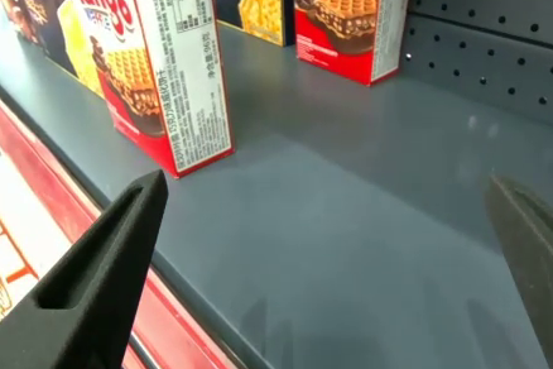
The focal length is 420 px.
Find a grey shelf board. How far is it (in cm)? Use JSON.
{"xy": [330, 259], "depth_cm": 24.5}
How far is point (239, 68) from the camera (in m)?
0.432
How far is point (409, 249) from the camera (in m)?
0.251
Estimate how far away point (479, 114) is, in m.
0.365
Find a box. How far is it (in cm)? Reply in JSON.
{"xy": [349, 1], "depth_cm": 37.8}
